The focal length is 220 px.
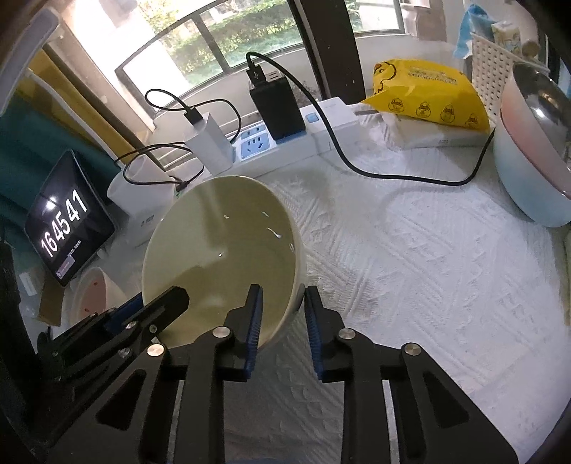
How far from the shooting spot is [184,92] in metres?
1.414

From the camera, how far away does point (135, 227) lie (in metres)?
0.271

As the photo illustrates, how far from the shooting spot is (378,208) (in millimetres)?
172

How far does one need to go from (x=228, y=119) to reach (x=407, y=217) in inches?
68.42

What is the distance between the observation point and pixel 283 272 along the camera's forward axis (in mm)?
154

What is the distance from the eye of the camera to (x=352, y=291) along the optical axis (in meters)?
0.149

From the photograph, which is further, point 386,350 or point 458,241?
point 458,241

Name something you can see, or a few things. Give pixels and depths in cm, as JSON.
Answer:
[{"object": "white textured cloth", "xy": [410, 268], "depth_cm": 14.0}]

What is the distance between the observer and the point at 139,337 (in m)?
0.088

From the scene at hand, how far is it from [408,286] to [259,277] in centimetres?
11.0

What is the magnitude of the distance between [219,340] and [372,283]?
0.114m

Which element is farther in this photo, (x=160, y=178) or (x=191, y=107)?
(x=160, y=178)

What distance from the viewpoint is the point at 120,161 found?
233 millimetres

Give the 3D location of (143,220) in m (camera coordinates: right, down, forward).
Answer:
(-0.198, -0.019, 0.267)

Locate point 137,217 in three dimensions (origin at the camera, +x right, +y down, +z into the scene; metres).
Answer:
(-0.211, -0.022, 0.268)

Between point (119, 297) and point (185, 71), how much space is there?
1813mm

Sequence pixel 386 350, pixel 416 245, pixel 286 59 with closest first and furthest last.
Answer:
1. pixel 386 350
2. pixel 416 245
3. pixel 286 59

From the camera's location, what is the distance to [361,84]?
0.958ft
